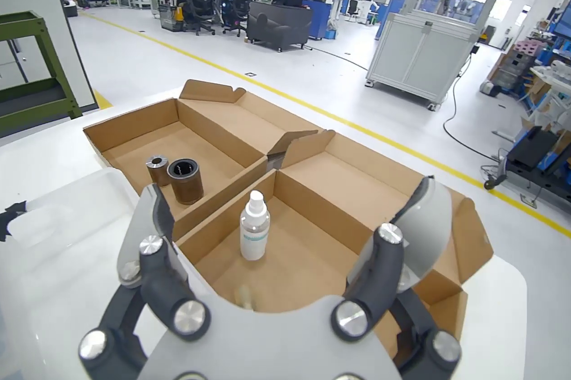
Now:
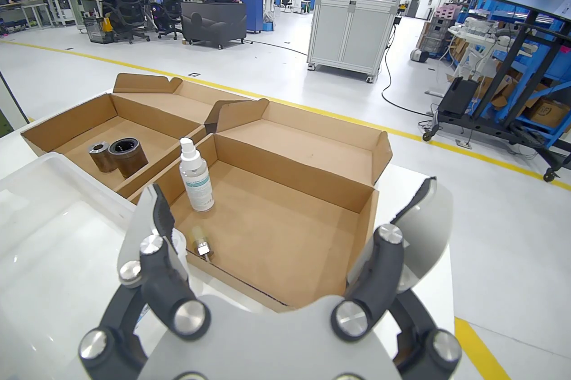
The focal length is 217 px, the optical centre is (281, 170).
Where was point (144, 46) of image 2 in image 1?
[208, 39]
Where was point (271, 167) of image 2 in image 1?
[334, 222]
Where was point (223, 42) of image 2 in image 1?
[283, 45]
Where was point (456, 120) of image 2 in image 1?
[525, 172]
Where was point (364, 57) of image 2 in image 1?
[430, 82]
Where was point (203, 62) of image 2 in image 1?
[260, 63]
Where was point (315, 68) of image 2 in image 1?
[374, 85]
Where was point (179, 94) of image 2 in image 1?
[240, 105]
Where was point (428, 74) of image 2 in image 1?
[498, 111]
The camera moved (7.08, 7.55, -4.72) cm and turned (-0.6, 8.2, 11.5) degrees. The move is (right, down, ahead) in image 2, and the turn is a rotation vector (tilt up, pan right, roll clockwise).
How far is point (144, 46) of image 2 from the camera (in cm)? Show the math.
Same point in image 1: (208, 39)
Lens distortion: too large to triangulate
Estimated depth ~ 300.7 cm
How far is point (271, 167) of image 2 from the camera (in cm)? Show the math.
Same point in image 1: (334, 222)
Lens distortion: small
With the camera's turn undone = (334, 222) rotated by (0.6, -8.2, -11.5) degrees = (311, 210)
Shift in y = 210 - 167 = 43 px
Pixels from centre = 210 - 170 = 40 px
Depth = (focal length * move down - pixels from centre * move ahead) / shift = (217 * 7.55 - 40 * (-4.72)) / 43 = (1638.35 - (-188.8)) / 43 = 1827.15 / 43 = 42.5 cm
